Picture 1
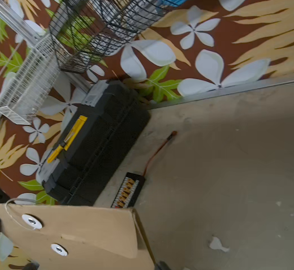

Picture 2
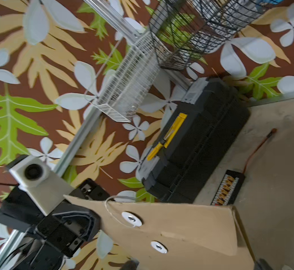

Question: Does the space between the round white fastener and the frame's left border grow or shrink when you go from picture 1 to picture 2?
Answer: grow

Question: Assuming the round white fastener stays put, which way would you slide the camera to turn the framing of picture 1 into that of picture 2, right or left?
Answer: left

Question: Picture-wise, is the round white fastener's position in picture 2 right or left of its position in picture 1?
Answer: right

